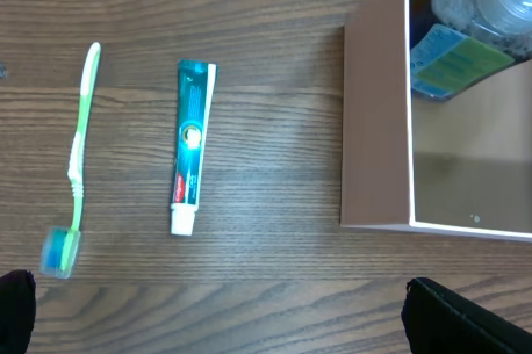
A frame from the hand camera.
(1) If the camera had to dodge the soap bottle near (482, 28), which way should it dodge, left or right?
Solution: left
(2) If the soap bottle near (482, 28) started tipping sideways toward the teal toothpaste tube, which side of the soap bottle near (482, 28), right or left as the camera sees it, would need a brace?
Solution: left
